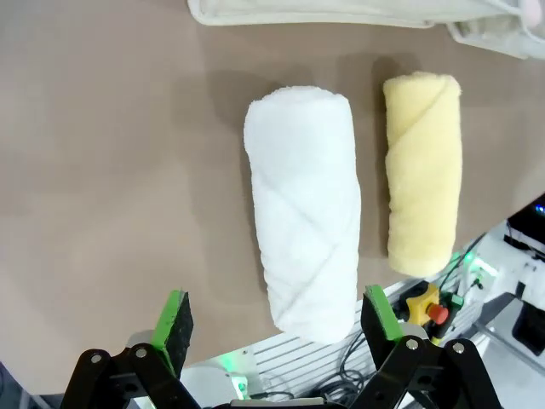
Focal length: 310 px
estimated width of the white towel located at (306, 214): 3.3 in
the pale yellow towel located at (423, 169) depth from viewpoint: 10.7 in
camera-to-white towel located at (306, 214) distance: 8.5 in
